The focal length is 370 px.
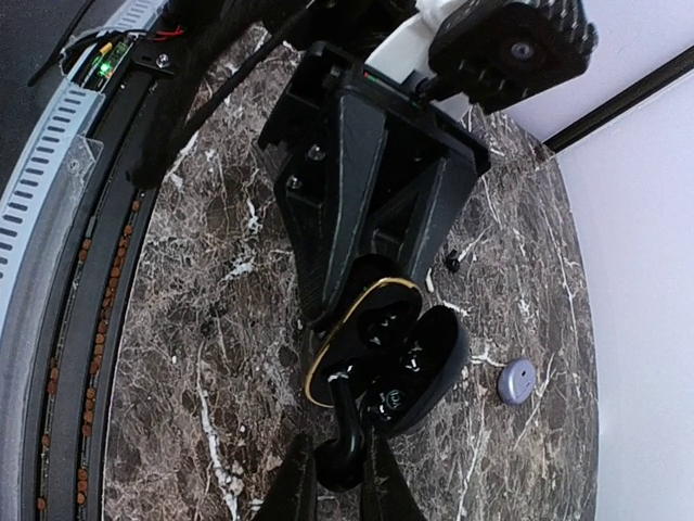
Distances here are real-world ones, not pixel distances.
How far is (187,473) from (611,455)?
67.6cm

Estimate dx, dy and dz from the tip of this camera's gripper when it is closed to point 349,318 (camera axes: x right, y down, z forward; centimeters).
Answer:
(0.3, -3.5, 1.4)

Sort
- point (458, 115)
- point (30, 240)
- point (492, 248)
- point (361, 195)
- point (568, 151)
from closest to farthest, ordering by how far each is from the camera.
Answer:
point (361, 195), point (458, 115), point (30, 240), point (492, 248), point (568, 151)

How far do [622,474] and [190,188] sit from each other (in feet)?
2.530

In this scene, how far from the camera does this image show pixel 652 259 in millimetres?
504

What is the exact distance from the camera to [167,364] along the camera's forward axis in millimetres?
239

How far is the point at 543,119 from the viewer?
706mm

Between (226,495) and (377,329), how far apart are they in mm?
209

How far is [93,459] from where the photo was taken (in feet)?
0.624

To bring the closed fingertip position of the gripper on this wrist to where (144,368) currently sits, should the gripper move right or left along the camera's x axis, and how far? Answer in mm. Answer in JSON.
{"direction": "left", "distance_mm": 135}

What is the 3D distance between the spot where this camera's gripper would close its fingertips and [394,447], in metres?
0.245

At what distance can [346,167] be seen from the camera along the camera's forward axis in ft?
0.396

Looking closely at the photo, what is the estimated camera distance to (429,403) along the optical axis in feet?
0.344

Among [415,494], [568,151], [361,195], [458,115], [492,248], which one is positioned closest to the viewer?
[361,195]

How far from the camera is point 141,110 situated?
28.6cm

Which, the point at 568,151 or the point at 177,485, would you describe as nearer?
the point at 177,485

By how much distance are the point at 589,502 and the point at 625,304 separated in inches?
14.04

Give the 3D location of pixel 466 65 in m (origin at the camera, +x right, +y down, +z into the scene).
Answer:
(0.042, -0.064, 0.105)

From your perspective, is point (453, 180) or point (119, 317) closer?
point (453, 180)

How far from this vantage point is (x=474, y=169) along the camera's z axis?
0.146m

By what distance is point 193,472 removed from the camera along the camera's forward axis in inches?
8.70

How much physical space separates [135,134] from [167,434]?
0.801ft

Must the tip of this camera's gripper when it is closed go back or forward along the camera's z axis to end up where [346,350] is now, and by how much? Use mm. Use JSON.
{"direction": "forward", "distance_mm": 18}

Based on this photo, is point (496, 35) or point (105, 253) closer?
point (496, 35)

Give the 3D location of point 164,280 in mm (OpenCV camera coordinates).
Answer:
(-128, 14, 257)

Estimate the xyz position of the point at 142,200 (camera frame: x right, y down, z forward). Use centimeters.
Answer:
(-15.5, -4.9, 26.7)

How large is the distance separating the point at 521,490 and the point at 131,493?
1.391 feet
